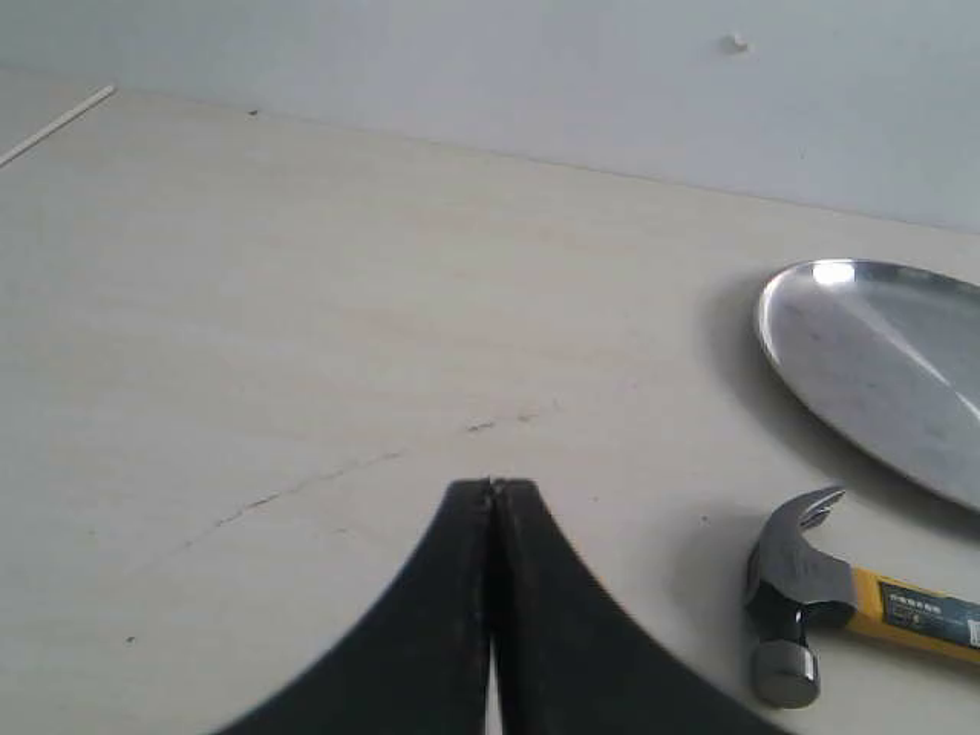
Q: From the wrist camera, does the hammer show up left or right of the gripper?
A: right
Q: How far should I advance the hand so its fingertips are level with the hammer?
A: approx. 14.1 cm
Q: Find the gripper-frame vertical offset from the pointing axis to the hammer.
A: down: 12.5 cm
